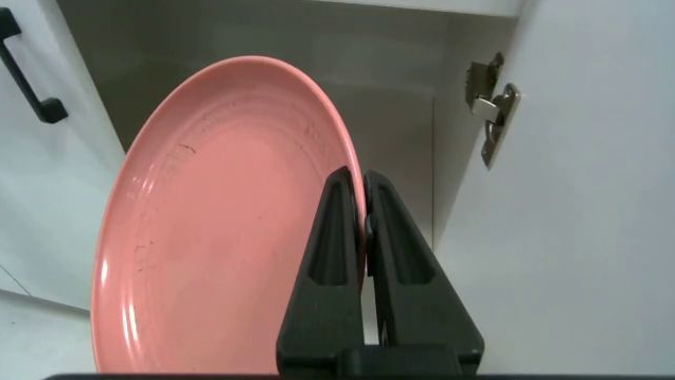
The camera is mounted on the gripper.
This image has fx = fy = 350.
If you stretched a string from the surface at x=215, y=107 straight to the surface at x=73, y=296, how long would it be? Give it in metres. Approximately 0.749 metres.
is the surface at x=290, y=34 closer than 0.4 metres to the camera
(yes/no) No
Range to the surface at x=260, y=279? Give it in metres. Estimated at 0.148 metres.
So is the surface at x=22, y=179 further from the camera than 0.3 metres, would you say? (yes/no) Yes
From the camera's point of view, is the surface at x=84, y=118 or the surface at x=215, y=107 farther away? Probably the surface at x=84, y=118.
Who's closer to the camera, the surface at x=73, y=296 or the surface at x=237, y=294? The nearer one is the surface at x=237, y=294.
